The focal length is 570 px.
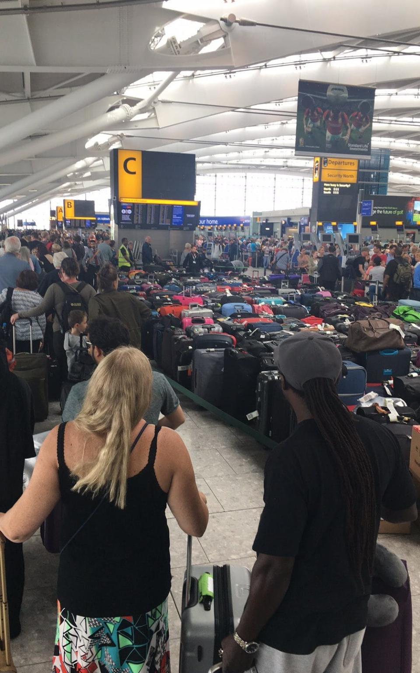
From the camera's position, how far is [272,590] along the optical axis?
160 centimetres

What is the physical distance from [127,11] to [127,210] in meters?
9.82

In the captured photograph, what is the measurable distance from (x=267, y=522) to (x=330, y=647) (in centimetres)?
44

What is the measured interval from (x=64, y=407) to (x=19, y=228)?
7980 cm

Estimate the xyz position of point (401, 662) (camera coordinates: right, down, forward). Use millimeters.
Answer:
(702, 1190, 2088)

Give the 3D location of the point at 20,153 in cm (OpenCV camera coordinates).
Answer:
(-694, -669, 2089)

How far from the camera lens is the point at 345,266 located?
2038cm

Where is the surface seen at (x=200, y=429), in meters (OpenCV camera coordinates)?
(-0.11, 1.08, 6.64)

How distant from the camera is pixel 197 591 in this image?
2297 mm

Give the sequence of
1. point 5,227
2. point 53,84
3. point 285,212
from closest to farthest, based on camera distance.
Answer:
point 53,84 < point 5,227 < point 285,212

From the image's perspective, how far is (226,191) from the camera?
6769 cm

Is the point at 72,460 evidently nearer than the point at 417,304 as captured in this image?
Yes

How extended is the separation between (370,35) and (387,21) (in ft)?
1.66

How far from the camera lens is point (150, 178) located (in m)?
20.4

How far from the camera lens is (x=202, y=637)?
6.93ft

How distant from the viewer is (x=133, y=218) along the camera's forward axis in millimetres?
20156

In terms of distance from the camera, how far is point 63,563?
6.26ft

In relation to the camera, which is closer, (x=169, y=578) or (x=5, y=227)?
(x=169, y=578)

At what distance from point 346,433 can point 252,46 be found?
13.8m

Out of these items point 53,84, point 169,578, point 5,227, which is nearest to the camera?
point 169,578

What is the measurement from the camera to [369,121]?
1439cm

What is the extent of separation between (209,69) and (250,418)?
10.4 m

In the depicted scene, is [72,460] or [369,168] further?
[369,168]
